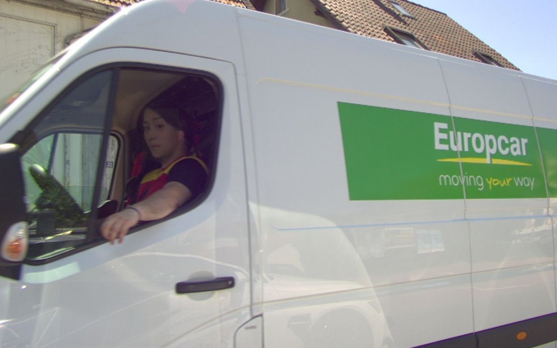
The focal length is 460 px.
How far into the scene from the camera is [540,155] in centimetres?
348

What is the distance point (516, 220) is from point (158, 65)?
2502 millimetres

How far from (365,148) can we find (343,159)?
181 mm

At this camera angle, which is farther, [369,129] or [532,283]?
[532,283]

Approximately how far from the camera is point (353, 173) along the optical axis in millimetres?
2418

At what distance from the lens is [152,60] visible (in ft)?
7.94

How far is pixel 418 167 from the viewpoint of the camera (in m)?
2.70

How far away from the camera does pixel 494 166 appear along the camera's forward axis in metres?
3.12

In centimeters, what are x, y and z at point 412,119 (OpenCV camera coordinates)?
(78, -31, 277)

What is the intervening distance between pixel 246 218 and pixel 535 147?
2498 millimetres

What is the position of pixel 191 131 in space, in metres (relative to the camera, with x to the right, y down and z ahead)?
(-0.39, -0.18, 2.00)

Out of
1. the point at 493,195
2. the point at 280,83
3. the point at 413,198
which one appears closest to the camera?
the point at 280,83

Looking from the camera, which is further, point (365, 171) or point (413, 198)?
point (413, 198)

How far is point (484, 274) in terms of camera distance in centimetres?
288

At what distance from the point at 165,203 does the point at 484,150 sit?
2.35 meters

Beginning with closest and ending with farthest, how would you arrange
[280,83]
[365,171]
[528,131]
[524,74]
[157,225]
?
1. [157,225]
2. [280,83]
3. [365,171]
4. [528,131]
5. [524,74]

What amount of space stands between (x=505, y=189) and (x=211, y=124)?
81.9 inches

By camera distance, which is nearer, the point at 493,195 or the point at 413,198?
the point at 413,198

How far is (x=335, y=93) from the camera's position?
2.45 metres

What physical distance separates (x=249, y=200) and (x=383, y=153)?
0.86 meters

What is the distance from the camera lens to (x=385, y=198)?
250 centimetres

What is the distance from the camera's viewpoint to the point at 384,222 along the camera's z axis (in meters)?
2.46

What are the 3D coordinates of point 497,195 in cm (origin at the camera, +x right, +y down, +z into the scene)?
(139, 14, 302)
